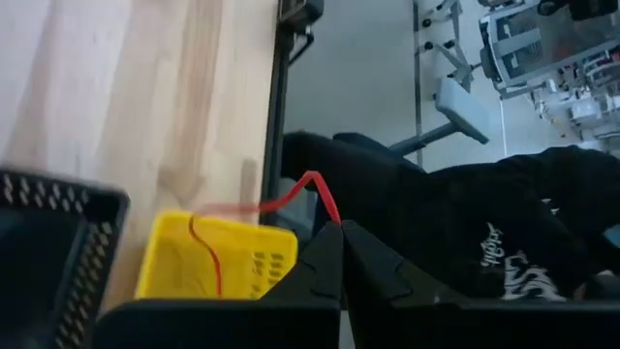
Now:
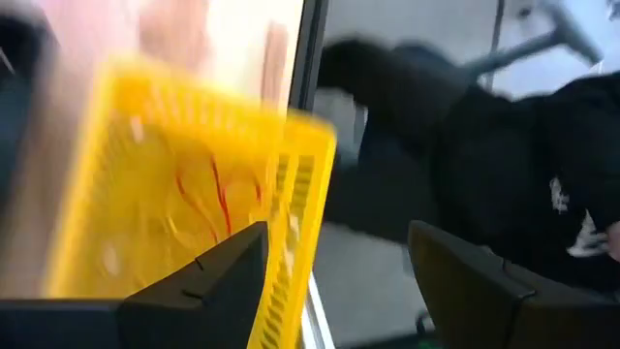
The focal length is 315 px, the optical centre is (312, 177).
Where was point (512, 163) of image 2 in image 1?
[438, 228]
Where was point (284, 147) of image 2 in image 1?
[259, 246]
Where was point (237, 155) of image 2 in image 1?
[225, 254]
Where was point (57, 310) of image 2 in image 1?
on the gripper
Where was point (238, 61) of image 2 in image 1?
[223, 187]
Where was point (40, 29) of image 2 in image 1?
[98, 186]
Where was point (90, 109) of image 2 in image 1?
[125, 234]
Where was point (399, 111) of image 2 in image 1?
[343, 192]
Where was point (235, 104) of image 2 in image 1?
[230, 225]
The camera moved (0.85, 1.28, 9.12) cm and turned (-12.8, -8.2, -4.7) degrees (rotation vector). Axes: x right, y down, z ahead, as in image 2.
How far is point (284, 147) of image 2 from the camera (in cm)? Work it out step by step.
Same point in image 1: (259, 246)
Lens distortion: small
With the camera's turn undone = (259, 246) rotated by (12.8, 8.2, 4.7) degrees = (303, 171)
Parallax in y = 171 - 147 = 24 px
Pixels from centre = 171 - 177 = -6 px
Depth = (focal length * move down - pixels from centre * move ahead) / parallax = (315 * 1.28 - (-6) * 9.12) / 24 = (403.2 - (-54.72)) / 24 = 457.92 / 24 = 19.1 cm
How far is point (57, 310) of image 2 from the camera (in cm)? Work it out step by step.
Same point in image 1: it moves with the camera, so can't triangulate
Estimated depth: about 3.4 cm
